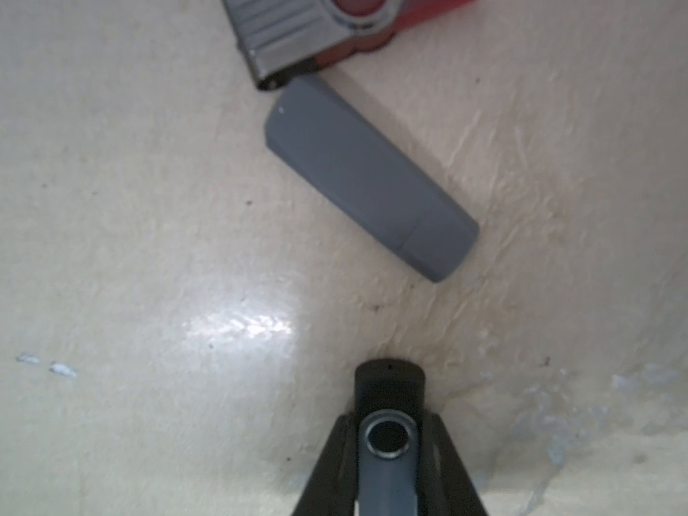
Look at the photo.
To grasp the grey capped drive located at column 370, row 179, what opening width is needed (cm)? 1.9
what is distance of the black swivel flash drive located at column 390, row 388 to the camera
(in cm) 8.7
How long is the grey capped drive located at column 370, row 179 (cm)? 5.5
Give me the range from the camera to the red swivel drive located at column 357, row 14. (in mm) 67
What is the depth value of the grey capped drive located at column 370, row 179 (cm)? 7.6
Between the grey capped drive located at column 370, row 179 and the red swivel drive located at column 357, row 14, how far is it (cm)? 3.1
